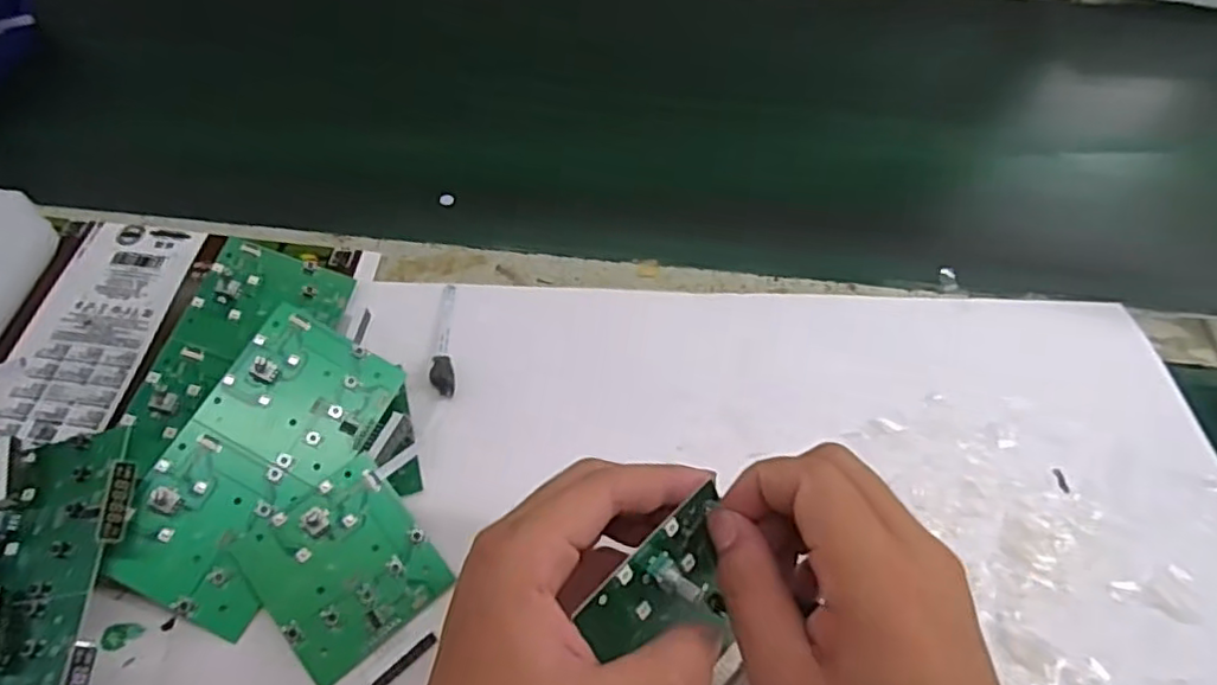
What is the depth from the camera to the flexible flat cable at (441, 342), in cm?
44.3
